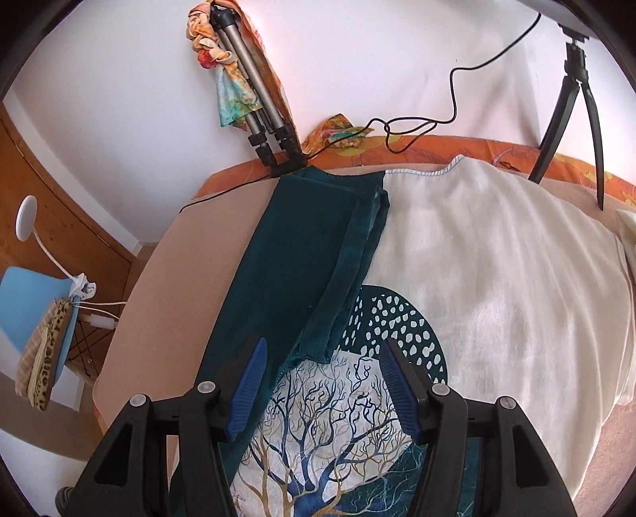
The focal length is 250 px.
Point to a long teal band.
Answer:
(302, 255)

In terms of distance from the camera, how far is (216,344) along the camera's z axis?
0.795ft

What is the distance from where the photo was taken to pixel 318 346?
0.20m

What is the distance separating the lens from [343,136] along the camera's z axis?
34.2cm

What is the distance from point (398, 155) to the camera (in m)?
0.31

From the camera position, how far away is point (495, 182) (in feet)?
0.73

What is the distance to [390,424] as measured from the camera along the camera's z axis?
0.15 m

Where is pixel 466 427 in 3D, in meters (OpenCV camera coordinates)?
(0.043, 0.044, 0.051)

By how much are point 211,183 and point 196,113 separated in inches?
7.29

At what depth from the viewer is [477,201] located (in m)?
0.22

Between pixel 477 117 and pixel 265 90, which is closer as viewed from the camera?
pixel 477 117

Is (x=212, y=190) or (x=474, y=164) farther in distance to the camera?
(x=212, y=190)

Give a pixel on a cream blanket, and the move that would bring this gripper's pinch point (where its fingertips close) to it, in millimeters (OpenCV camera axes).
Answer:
[497,278], offset (151, -33, 38)

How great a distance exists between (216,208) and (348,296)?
0.33 meters

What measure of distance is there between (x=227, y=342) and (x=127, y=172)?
0.80 metres

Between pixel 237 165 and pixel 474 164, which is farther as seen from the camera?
pixel 237 165

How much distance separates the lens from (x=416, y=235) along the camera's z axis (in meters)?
0.22

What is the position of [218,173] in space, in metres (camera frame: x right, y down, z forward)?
(-0.244, -0.246, 0.521)

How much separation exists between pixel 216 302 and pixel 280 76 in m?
0.33
